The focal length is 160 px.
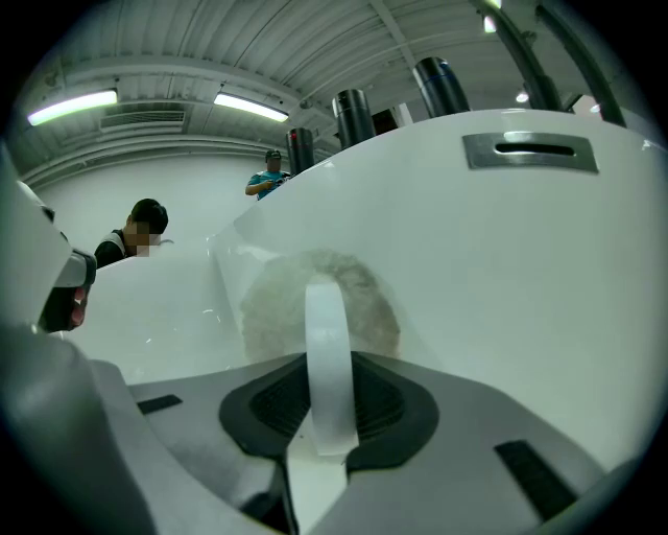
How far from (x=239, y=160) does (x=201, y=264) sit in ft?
10.65

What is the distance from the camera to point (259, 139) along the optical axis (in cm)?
249.1

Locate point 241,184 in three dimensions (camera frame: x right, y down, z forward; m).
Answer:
(-1.779, -1.664, 2.546)

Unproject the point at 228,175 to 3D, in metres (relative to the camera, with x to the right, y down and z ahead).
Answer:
(-1.962, -1.775, 2.321)

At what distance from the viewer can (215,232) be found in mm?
2289

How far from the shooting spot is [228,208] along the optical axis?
7.926ft

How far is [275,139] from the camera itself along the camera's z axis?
2.63 m

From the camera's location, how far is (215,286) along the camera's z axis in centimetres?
43.8

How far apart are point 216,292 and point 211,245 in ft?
0.52

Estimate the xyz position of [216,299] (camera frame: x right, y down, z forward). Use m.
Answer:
(-0.376, 0.089, 0.432)

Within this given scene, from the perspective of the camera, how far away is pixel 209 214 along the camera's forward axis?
7.133 feet

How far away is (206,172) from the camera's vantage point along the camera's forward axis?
2011mm

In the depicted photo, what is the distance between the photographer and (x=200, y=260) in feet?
1.43

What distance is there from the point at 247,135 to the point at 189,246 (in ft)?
11.01

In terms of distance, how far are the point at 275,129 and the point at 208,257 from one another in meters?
3.38

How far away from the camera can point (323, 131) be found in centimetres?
257.9
